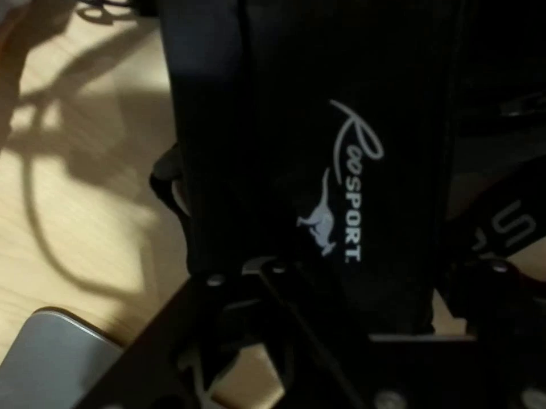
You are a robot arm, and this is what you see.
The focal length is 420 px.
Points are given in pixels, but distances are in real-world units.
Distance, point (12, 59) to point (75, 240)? 0.087 meters
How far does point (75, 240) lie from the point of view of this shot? 0.216 meters
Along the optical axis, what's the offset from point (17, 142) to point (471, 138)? -0.032 meters
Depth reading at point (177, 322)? 0.100 meters
